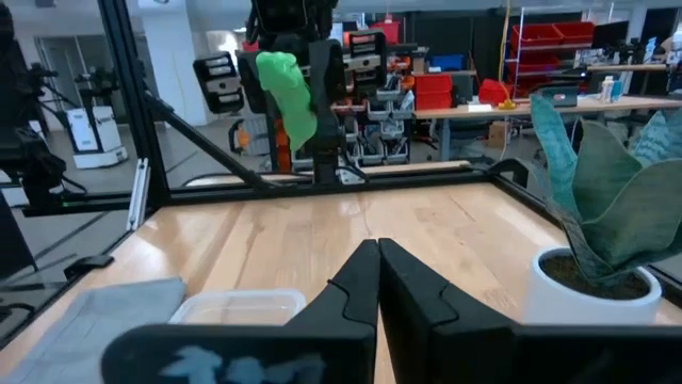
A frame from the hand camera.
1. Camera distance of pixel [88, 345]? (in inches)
12.7 in
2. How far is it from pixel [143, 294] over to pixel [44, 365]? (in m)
0.100 m
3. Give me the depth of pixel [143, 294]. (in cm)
38.5 cm
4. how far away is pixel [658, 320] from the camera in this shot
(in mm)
338 mm
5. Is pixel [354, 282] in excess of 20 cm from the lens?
No
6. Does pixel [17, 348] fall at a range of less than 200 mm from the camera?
No
